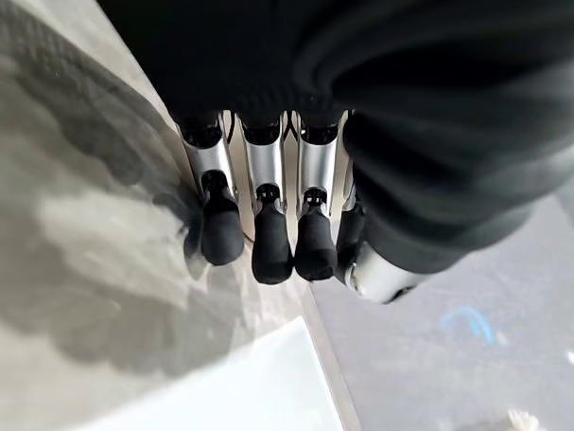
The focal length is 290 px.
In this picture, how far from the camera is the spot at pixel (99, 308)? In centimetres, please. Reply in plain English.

The spot at pixel (99, 308) has a depth from the camera of 6.8cm.

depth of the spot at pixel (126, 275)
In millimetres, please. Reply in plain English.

The distance from the camera to the spot at pixel (126, 275) is 78mm.

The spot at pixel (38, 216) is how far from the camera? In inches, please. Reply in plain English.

The camera sees the spot at pixel (38, 216) at a depth of 2.4in.

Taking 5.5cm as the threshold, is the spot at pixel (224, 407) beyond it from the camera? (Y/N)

Y.

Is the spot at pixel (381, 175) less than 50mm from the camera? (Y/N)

N.

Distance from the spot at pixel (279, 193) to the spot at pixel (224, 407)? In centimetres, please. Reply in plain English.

The 3D distance between the spot at pixel (224, 407) and the spot at pixel (279, 193) comes to 9.0cm.

